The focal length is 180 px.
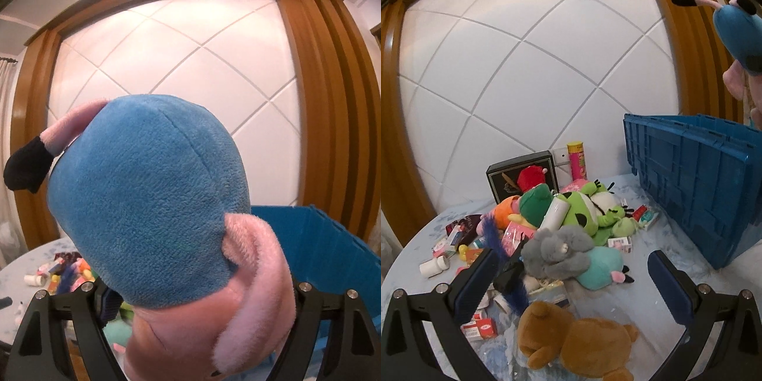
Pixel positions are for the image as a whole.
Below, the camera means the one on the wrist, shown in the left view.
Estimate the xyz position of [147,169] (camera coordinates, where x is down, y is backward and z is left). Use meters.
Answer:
(-0.008, -0.066, 0.016)

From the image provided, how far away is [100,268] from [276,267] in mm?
75

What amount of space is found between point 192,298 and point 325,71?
2.973ft

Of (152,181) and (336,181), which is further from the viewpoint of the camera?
(336,181)

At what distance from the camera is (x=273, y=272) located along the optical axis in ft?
0.191

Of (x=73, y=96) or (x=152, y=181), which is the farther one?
(x=73, y=96)

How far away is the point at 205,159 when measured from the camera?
2.91 inches

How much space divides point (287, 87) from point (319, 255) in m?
0.722

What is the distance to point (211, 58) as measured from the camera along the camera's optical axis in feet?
2.248

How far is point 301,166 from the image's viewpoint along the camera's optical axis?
0.688 meters

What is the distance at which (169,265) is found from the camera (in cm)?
6.6

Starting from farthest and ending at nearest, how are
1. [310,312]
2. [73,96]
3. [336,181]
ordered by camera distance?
[73,96] → [336,181] → [310,312]

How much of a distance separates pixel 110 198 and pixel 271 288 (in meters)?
0.071

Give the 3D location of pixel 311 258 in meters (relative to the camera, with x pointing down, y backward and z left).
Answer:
(0.243, -0.514, -0.436)

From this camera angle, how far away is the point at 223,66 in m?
0.687

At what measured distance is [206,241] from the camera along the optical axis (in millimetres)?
70

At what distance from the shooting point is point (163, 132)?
68 mm
